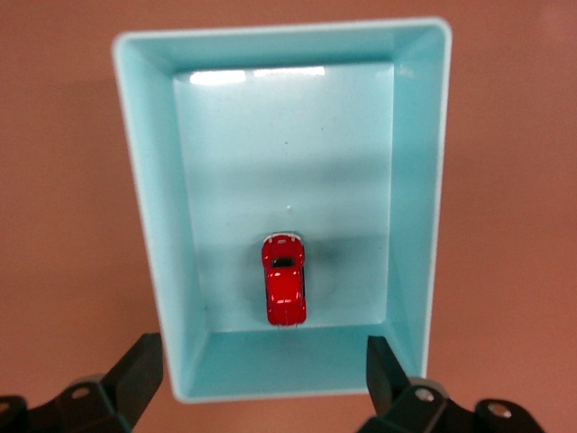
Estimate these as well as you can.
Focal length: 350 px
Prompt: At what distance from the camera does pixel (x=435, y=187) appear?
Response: 278 millimeters

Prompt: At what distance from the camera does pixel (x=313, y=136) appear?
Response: 362 millimeters

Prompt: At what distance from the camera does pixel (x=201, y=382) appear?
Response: 350 millimeters

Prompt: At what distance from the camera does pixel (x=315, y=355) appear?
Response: 378 millimeters

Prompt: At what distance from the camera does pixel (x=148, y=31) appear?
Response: 333 millimeters

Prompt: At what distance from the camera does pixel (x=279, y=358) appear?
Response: 378 millimeters

